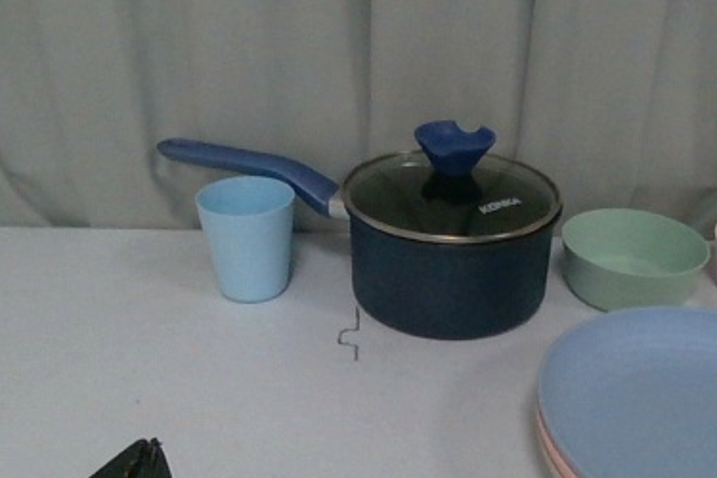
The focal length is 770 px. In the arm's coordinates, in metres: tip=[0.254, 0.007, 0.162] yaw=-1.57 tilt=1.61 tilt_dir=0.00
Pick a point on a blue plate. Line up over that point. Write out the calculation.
Blue plate: at (681, 410)
Spot straight below the gripper: below the picture
Offset right in the picture ≈ 0.187 m
Offset up in the picture ≈ 0.317 m
Picture right, in the arm's axes = (cos(yaw), sin(yaw)) = (cos(-1.57), sin(-1.57)) = (0.001, -1.000)
Picture up, in the arm's axes = (-sin(yaw), cos(yaw)) = (1.000, 0.001)
Move = offset right * picture right + offset up * picture up = 0.187 * (0.001, -1.000) + 0.317 * (1.000, 0.001) = (0.317, -0.187) m
Target = tip + move = (0.254, 0.007) + (0.317, -0.187) = (0.571, -0.180) m
Distance to move = sqrt(0.317^2 + (-0.187)^2) = 0.368 m
Lined up already (within 0.02 m)? 0.368 >= 0.02, so no
